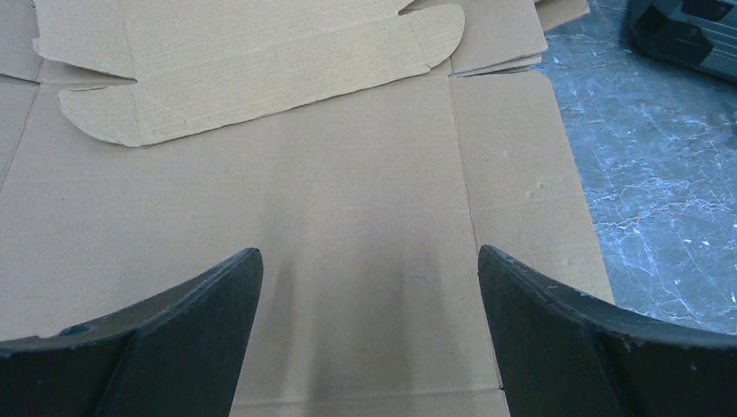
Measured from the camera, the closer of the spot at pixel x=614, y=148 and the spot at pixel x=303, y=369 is the spot at pixel x=303, y=369.
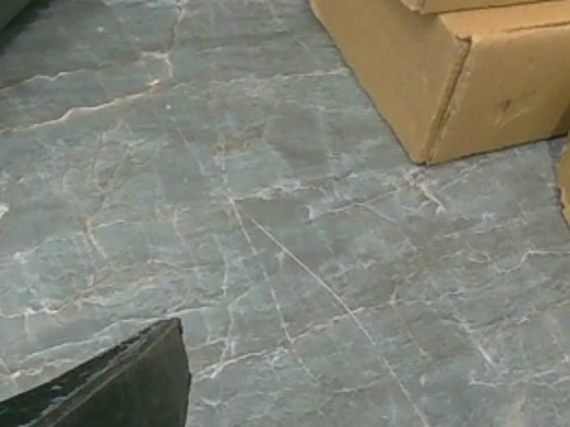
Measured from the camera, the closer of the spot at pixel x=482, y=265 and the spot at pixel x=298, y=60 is the spot at pixel x=482, y=265.
